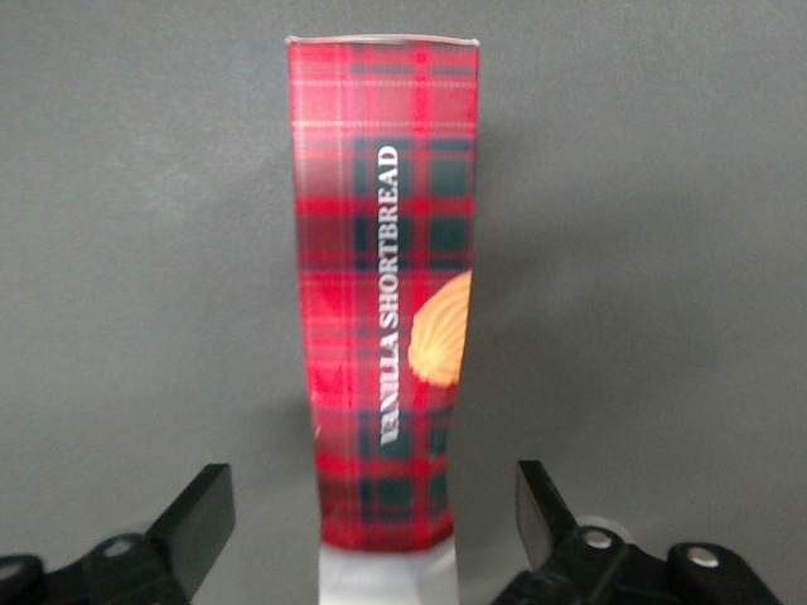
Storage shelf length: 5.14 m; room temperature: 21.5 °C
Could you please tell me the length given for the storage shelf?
5.14 m
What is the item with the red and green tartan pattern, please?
It is a package of vanilla shortbread.
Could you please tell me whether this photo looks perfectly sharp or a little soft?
The photo looks a little soft and slightly blurry.
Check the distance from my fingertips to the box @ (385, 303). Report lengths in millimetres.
~73 millimeters
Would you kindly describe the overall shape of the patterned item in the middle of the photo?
It is a tall, narrow shape that tapers towards the bottom.
